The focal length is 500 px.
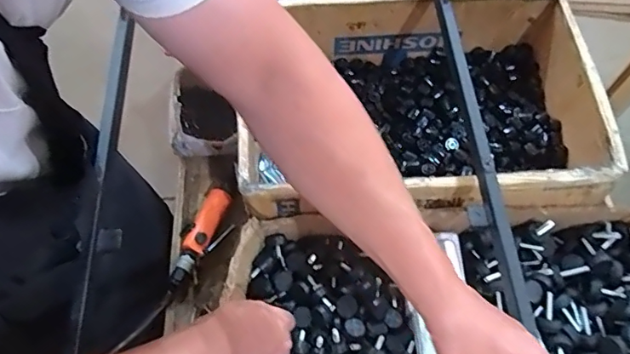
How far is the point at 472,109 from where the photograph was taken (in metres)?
0.647

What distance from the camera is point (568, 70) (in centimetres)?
80.4

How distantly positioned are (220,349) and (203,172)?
1.534ft

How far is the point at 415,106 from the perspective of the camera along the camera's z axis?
0.887 m

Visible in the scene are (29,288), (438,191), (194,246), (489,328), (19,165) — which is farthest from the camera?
(194,246)

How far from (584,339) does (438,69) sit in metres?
0.513

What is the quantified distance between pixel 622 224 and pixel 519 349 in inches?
16.22

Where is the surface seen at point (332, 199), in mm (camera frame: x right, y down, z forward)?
(15, 20, 440)

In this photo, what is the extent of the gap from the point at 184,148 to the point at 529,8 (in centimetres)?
62.6

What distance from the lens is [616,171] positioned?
0.662 meters

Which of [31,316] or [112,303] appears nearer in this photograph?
[31,316]

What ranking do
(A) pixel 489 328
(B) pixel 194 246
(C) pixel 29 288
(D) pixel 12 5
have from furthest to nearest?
(B) pixel 194 246, (C) pixel 29 288, (A) pixel 489 328, (D) pixel 12 5

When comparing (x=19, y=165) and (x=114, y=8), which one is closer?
(x=19, y=165)

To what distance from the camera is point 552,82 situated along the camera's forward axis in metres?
0.845

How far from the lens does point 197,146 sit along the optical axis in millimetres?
834

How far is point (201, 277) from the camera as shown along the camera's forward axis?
815 mm

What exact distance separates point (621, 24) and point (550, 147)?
56.4cm

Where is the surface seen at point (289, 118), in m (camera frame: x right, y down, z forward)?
(-0.022, -0.049, 0.422)

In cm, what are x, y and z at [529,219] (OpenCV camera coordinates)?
(30.3, 5.9, 70.7)

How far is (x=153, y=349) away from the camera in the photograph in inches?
17.77

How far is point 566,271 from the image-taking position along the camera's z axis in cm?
70.4
